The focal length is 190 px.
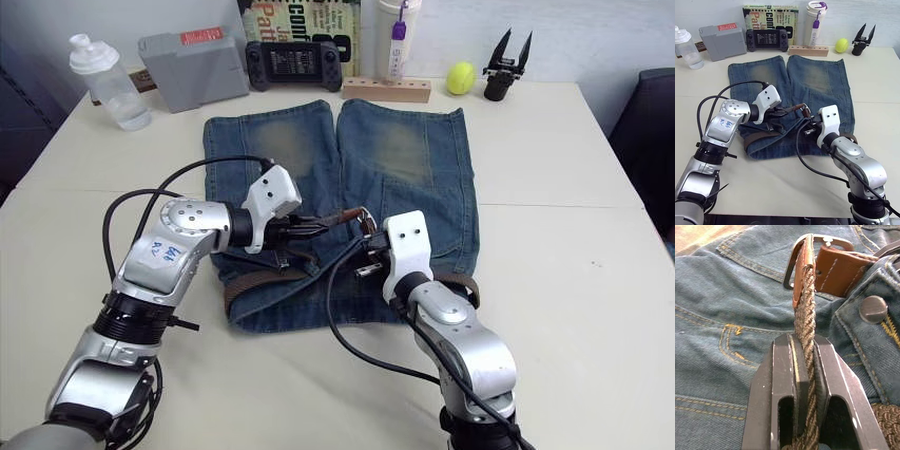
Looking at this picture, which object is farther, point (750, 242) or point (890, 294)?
point (750, 242)

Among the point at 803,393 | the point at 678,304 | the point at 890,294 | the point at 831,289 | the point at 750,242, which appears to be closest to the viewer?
the point at 803,393

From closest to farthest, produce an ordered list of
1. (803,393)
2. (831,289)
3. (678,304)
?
(803,393), (831,289), (678,304)

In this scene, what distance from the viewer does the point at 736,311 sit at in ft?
0.56

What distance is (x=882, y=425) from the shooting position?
8.2cm

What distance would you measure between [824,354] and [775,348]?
18mm

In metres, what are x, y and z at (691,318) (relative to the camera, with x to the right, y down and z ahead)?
(-0.090, -0.018, 0.170)

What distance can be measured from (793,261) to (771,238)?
0.481 ft

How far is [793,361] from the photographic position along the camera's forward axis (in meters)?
0.07

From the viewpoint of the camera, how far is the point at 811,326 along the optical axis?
0.07 meters

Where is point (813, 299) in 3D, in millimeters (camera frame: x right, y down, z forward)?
(10, -16, 76)

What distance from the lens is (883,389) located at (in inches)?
3.64

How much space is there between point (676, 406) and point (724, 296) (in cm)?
10.5

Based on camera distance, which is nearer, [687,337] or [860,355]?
[860,355]

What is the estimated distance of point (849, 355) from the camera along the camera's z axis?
115mm

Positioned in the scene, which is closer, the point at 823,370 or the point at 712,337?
the point at 823,370

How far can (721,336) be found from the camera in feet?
0.52

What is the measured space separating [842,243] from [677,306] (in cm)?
15.6

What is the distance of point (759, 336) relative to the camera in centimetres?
15.7

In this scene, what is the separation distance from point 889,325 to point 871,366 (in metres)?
0.02

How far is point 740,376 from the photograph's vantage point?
0.14m

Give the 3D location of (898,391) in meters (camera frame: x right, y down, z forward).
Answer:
(0.054, 0.026, 0.088)

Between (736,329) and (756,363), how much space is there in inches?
1.53
